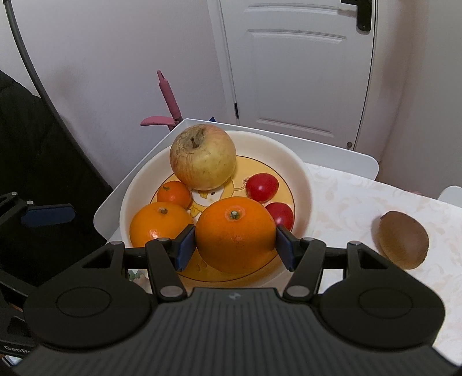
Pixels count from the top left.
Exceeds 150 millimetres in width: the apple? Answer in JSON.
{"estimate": false}
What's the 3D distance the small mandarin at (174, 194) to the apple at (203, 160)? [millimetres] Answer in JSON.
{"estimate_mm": 46}
